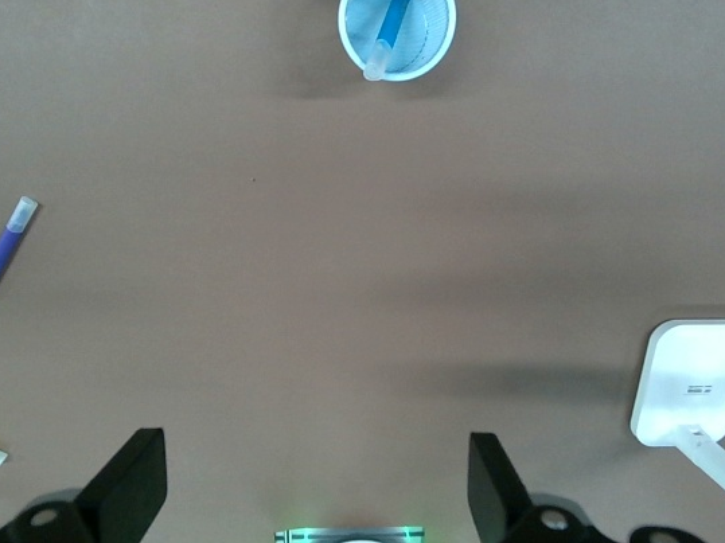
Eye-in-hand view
The z-distance from the camera to the white stand at (693, 383) is 0.626 meters.
The distance from the camera to the spot at pixel (432, 477) is 0.672 meters.
Seen from the camera, the spot at pixel (404, 510) lies at a depth of 0.688 meters.
